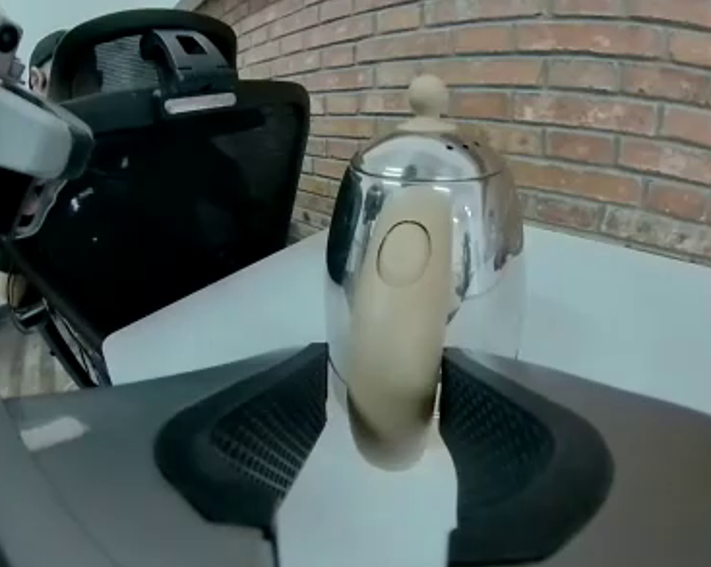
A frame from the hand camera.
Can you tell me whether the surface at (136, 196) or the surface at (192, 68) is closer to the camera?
surface at (192, 68)
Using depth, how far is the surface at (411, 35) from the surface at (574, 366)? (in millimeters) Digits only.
615
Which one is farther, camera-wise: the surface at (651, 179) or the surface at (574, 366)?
surface at (651, 179)
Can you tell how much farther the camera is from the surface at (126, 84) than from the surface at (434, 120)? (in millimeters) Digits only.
125
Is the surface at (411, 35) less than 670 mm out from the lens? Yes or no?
Yes
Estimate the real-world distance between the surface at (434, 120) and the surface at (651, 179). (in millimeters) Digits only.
452
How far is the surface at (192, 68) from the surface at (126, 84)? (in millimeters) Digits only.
116
